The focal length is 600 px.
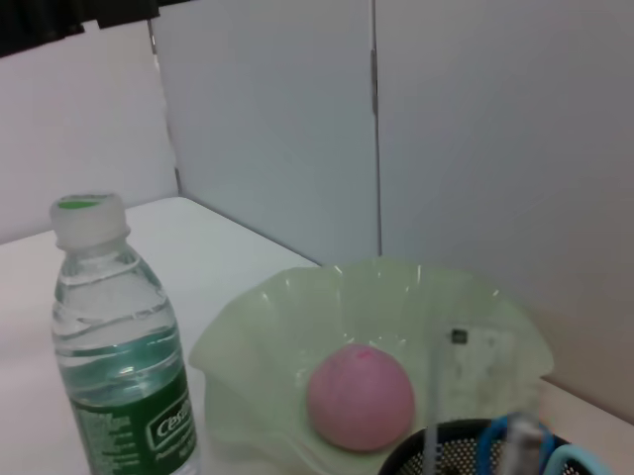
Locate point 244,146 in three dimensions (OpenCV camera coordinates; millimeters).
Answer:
(-85, -98, 638)

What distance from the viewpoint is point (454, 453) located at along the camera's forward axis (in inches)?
12.38

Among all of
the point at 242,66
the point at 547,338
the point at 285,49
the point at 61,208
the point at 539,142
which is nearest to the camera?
the point at 61,208

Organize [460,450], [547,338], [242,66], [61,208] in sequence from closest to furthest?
[61,208], [460,450], [547,338], [242,66]

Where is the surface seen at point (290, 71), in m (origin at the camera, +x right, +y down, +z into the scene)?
(-0.029, -0.148, 0.531)

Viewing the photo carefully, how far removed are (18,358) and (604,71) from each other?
467 millimetres

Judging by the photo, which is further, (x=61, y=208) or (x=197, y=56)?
(x=197, y=56)

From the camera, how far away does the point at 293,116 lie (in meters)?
0.549

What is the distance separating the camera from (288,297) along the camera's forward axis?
451mm

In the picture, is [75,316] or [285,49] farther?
[285,49]

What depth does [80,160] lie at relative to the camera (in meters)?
0.729

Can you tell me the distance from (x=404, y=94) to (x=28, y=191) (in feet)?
1.606

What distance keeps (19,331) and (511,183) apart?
0.425 m

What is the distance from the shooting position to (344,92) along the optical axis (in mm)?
483

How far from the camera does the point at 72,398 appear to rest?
0.974 ft

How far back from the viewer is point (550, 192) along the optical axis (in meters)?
0.364

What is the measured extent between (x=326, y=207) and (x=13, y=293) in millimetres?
317

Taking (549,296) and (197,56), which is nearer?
(549,296)

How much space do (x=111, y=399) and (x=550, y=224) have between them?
26.8 cm

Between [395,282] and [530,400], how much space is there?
0.412 feet

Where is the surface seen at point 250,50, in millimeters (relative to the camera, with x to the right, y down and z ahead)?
(-70, -179, 573)

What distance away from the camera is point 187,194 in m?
0.797

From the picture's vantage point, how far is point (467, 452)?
314mm
